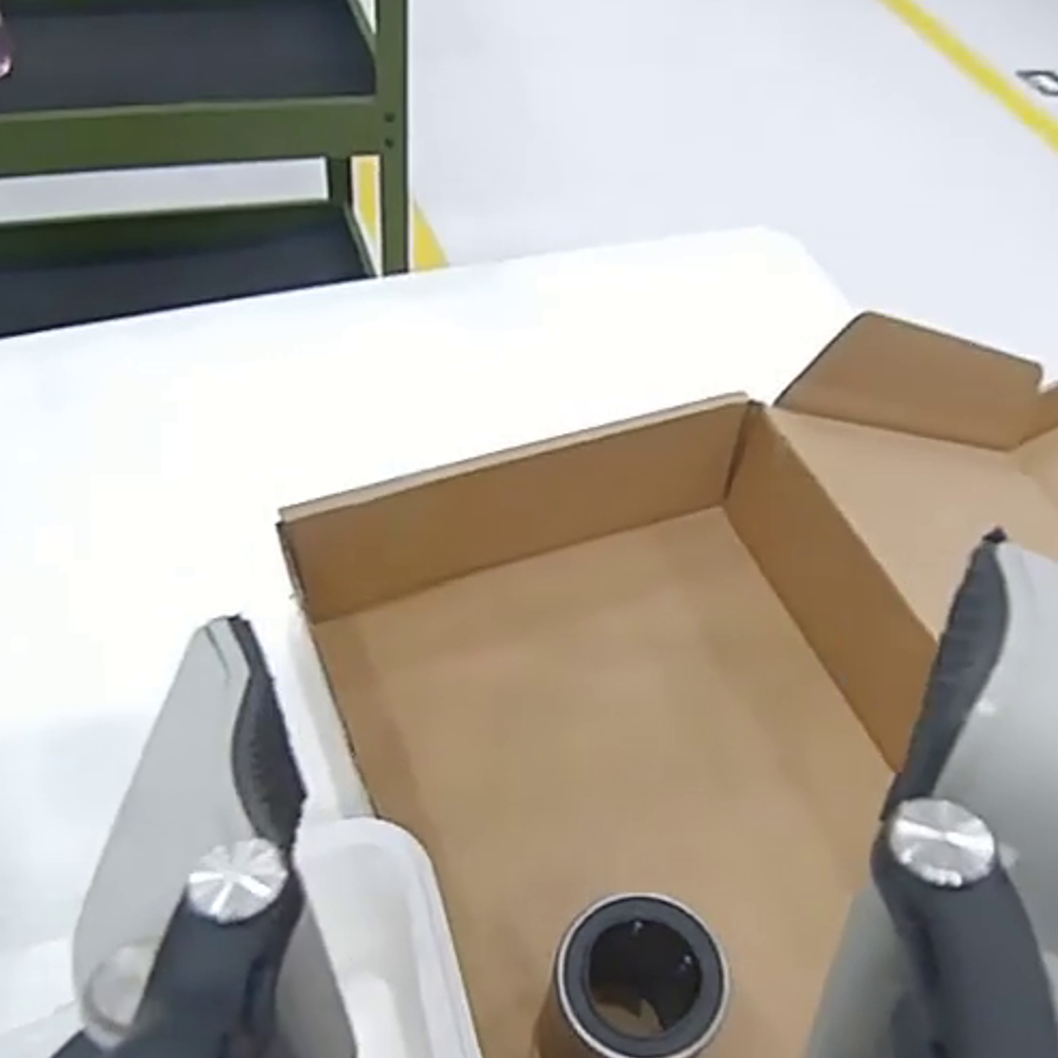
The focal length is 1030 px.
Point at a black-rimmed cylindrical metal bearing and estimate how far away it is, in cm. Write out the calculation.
Pixel: (638, 986)
Opposite edges: (551, 964), (707, 1042)
Size in the image = √((707 - 551)² + (1042 - 964)²) = 174 px
Real size ≈ 5.0 cm
Depth = focal length · real size / size in the image = 1030 · 5.0 / 174 = 29.6 cm
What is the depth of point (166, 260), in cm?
122.6
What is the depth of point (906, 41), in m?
2.141
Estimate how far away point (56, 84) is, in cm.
97.1
